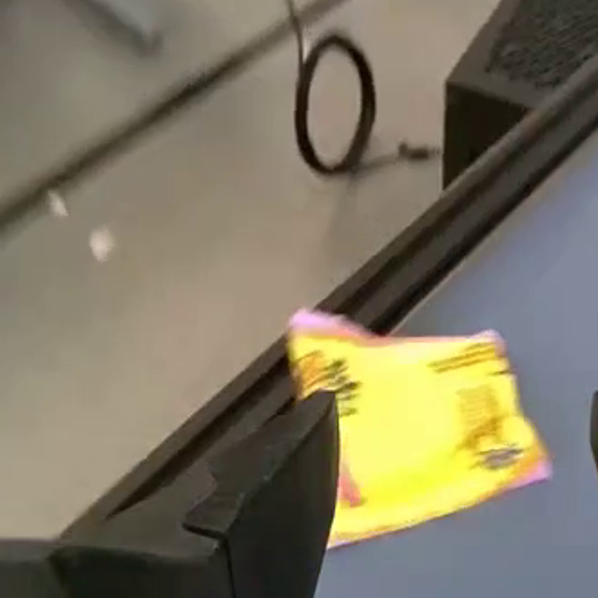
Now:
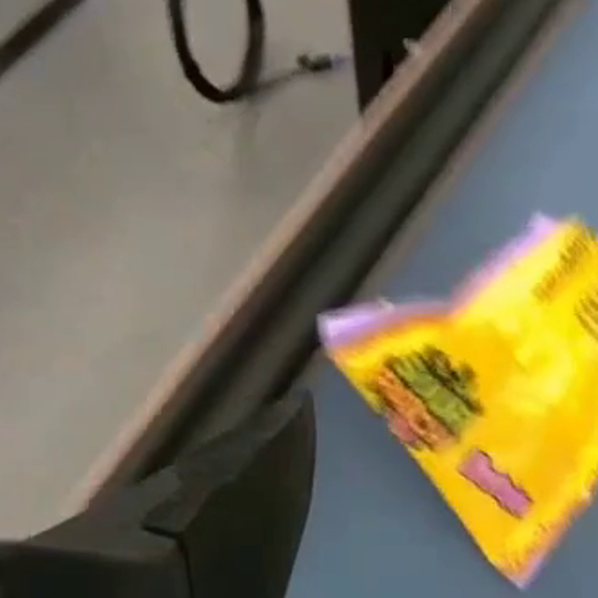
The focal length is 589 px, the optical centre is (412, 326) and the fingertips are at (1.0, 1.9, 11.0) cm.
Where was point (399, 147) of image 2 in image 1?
[425, 242]
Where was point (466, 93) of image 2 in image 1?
[486, 207]
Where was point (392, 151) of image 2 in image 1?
[417, 244]
